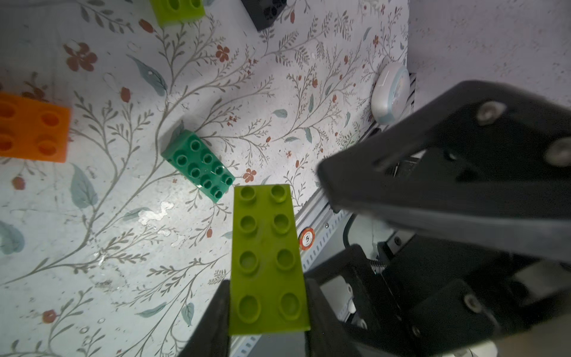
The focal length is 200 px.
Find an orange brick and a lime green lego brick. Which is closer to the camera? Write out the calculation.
Orange brick: at (42, 117), depth ~ 11.6 cm
Lime green lego brick: at (268, 299), depth ~ 8.2 cm
Comparison: 8.2 < 11.6
Closer: lime green lego brick
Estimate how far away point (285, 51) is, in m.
0.232
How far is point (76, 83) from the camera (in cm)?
13.1
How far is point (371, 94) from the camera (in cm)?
39.2
